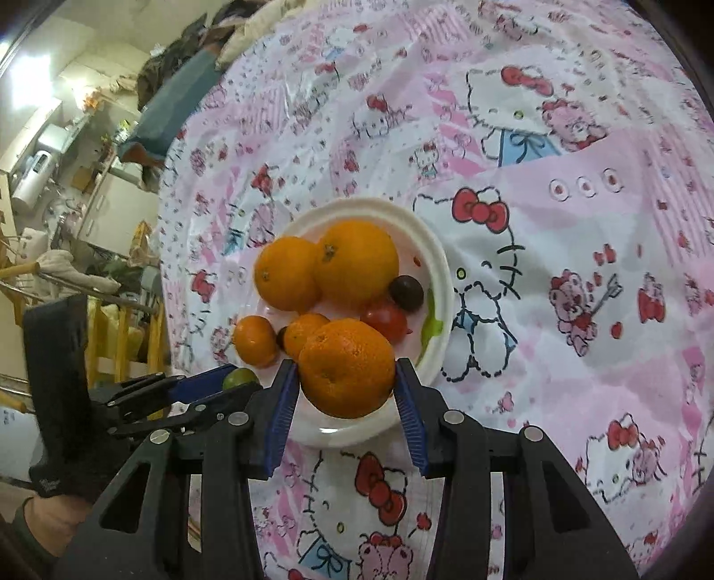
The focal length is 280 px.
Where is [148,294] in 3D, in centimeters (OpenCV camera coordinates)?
(-148.2, -2.3, 168.4)

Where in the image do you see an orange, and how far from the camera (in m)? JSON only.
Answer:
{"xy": [347, 368], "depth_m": 0.106}

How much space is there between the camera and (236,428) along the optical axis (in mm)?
70

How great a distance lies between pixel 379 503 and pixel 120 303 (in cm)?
156.2

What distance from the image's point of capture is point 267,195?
0.302 m

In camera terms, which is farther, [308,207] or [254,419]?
[308,207]

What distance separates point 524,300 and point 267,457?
15.8 cm

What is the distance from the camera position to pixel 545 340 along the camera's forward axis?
13.1 cm

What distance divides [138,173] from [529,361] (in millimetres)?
2882

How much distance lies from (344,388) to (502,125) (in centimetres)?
22.5

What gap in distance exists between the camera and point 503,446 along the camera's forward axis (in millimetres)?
64

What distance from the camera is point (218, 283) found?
31.2 cm

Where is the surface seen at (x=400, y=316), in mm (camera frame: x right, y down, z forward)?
(35, 13, 177)

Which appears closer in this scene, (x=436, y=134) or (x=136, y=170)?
(x=436, y=134)

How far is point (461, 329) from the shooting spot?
0.527 ft

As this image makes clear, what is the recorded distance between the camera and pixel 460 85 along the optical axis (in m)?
0.197

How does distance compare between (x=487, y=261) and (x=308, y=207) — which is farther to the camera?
(x=308, y=207)

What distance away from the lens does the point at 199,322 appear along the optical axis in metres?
0.306
